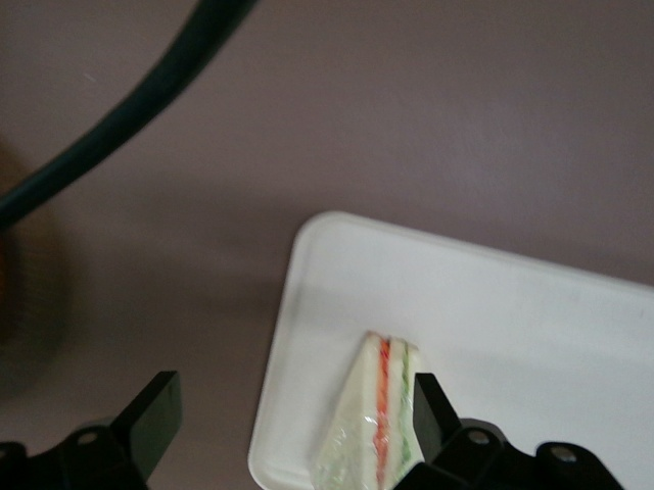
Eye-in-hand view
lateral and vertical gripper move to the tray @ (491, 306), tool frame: right: 14.5cm, down: 2.0cm
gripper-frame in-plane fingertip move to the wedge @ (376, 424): right: 5.2cm, down: 11.8cm
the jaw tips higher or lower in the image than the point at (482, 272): lower
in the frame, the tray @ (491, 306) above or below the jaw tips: above
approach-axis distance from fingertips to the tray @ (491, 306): 15.7cm
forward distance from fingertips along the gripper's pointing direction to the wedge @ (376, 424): 14.6cm
